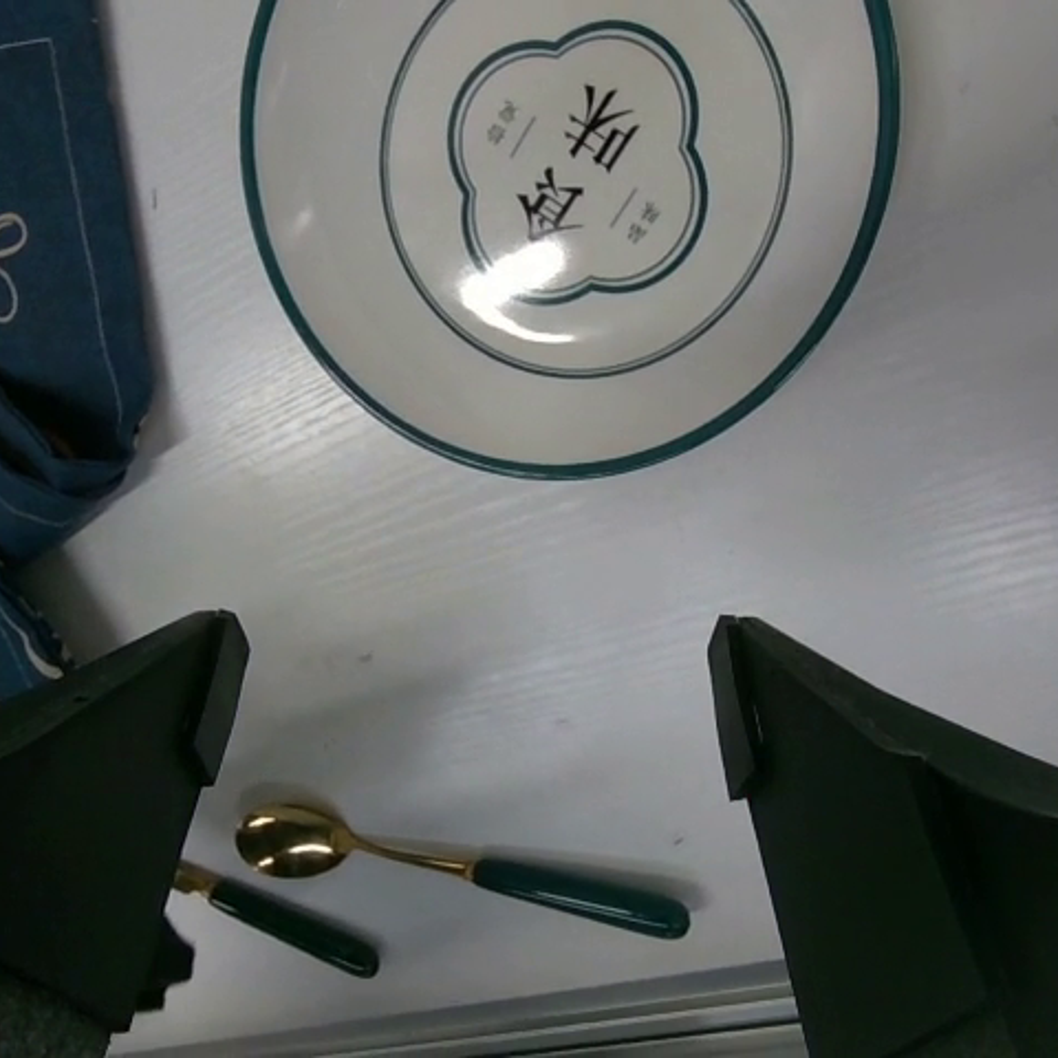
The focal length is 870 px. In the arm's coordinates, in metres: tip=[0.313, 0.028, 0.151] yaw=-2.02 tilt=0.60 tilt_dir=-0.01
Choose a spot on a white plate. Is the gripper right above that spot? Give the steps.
White plate: at (563, 230)
Spot straight below the gripper: (603, 461)
Error right in the image: about -0.016 m
Error up in the image: about 0.066 m
Image right, in the arm's axes = (cos(yaw), sin(yaw)) = (cos(-2.02), sin(-2.02)) = (-0.434, -0.901)
Image up, in the arm's axes = (-sin(yaw), cos(yaw)) = (0.901, -0.434)
Move = error right * image right + error up * image up = -0.016 * (-0.434, -0.901) + 0.066 * (0.901, -0.434) = (0.066, -0.014) m
Goal = tip + move = (0.313, 0.028) + (0.066, -0.014) = (0.379, 0.014) m
Length of the move = sqrt(0.066^2 + (-0.014)^2) = 0.067 m
Lined up (within 0.02 m)? 0.067 >= 0.02, so no
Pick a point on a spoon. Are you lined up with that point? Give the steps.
Spoon: at (283, 838)
Spot straight below the gripper: (603, 461)
Error right in the image: about -0.129 m
Error up in the image: about -0.171 m
Image right, in the arm's axes = (cos(yaw), sin(yaw)) = (cos(-2.02), sin(-2.02)) = (-0.434, -0.901)
Image up, in the arm's axes = (-sin(yaw), cos(yaw)) = (0.901, -0.434)
Move = error right * image right + error up * image up = -0.129 * (-0.434, -0.901) + (-0.171) * (0.901, -0.434) = (-0.098, 0.190) m
Goal = tip + move = (0.313, 0.028) + (-0.098, 0.190) = (0.215, 0.218) m
Length of the move = sqrt((-0.098)^2 + 0.190^2) = 0.214 m
Lined up (within 0.02 m)? 0.214 >= 0.02, so no
